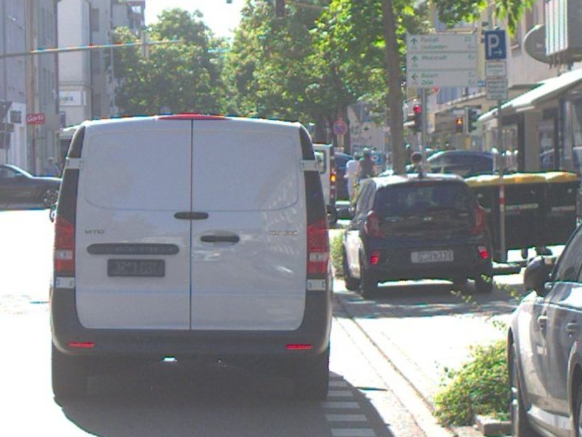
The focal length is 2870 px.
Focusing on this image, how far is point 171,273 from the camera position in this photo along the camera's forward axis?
18258 millimetres

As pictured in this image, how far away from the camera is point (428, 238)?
114 ft

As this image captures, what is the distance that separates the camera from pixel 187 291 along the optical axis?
18.2 metres

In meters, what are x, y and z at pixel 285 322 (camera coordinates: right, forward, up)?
(-0.04, 18.16, -0.65)

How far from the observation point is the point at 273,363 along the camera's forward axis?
62.9 feet

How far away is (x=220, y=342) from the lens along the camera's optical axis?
1805 cm

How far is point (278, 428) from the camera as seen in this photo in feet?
56.0

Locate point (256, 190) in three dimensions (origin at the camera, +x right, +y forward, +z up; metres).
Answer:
(-0.22, 18.18, 0.17)

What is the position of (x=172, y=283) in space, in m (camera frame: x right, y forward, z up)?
(-0.75, 18.17, -0.40)

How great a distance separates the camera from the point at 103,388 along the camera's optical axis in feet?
61.0

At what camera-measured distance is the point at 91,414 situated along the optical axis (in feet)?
58.8

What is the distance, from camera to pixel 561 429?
48.6 feet
